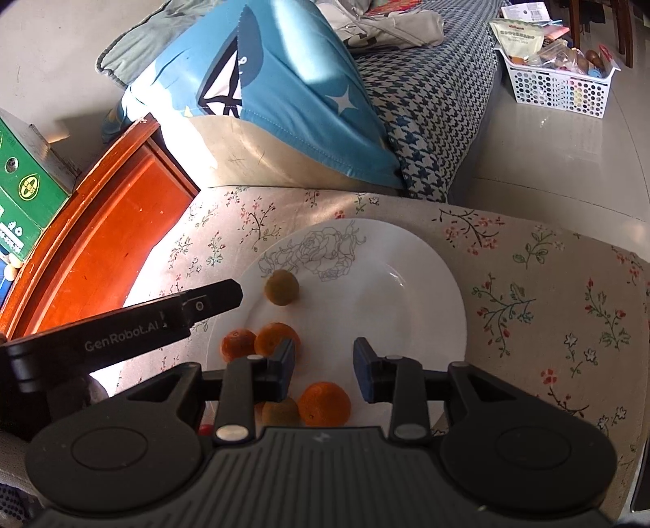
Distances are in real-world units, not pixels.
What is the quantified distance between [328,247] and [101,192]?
33.6cm

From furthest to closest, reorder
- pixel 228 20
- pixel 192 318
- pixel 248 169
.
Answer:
1. pixel 248 169
2. pixel 228 20
3. pixel 192 318

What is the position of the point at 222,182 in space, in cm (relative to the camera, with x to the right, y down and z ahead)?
(-14.3, -13.1, 41.4)

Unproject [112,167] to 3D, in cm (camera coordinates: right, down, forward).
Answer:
(-28.4, -14.3, 32.5)

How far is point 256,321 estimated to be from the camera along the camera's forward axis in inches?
9.87

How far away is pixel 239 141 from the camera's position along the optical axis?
30.7 cm

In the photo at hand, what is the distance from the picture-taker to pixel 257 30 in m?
0.17

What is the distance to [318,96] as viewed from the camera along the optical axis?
0.22 m

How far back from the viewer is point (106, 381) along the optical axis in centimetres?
31.6

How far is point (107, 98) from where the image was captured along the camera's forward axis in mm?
535

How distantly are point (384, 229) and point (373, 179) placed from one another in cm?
7.4

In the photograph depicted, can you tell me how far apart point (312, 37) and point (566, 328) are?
27.4 cm

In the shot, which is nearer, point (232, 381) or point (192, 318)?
point (232, 381)

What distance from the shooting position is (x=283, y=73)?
7.91 inches

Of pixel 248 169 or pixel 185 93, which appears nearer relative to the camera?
pixel 185 93

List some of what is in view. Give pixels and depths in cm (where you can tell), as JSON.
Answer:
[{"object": "yellowish fruit", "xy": [280, 412], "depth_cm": 17.5}, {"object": "green box", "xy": [24, 191]}, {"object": "yellow-green fruit", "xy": [281, 287], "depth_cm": 23.4}, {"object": "orange", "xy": [324, 404], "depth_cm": 16.3}]

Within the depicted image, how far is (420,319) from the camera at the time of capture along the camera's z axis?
0.19 m

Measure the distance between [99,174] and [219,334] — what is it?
0.28m
